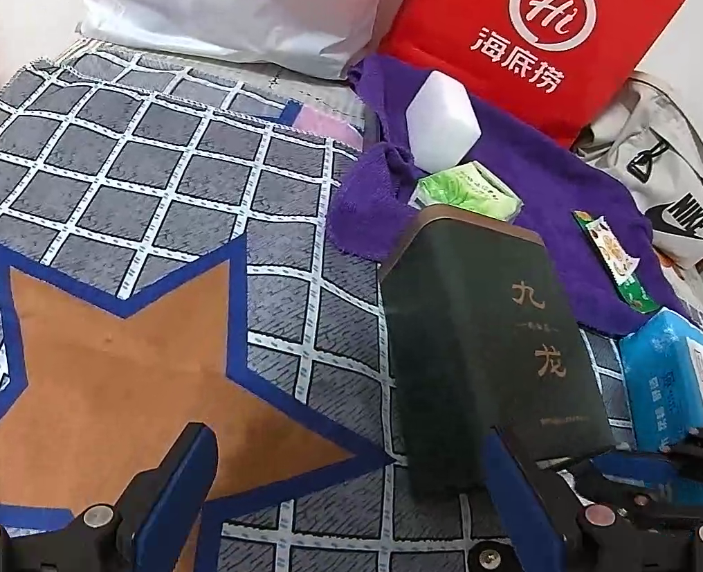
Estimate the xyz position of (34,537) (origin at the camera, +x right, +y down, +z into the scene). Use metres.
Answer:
(-0.064, 0.049, 0.056)

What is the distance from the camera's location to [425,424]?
0.167 metres

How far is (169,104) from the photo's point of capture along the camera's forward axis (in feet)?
0.818

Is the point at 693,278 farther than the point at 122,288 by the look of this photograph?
Yes

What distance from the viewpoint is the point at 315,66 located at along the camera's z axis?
31.9cm

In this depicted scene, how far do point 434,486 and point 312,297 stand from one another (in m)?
0.102

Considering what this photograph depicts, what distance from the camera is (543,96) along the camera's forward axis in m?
0.370

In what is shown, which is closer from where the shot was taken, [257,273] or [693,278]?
[257,273]

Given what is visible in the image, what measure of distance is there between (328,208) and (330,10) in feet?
0.554

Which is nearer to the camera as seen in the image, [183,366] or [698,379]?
[183,366]

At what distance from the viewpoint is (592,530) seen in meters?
0.063

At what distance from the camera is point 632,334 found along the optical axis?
287 millimetres

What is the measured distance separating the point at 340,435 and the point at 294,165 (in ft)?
0.547

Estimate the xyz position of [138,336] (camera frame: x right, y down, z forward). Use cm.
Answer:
(-8.8, 2.0, 16.0)

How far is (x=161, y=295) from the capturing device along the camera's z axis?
17.5 centimetres

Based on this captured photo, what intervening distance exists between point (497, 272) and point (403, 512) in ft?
0.364

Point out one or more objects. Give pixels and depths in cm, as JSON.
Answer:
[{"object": "dark green box", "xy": [489, 350], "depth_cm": 15.1}]

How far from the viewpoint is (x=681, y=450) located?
0.183 m
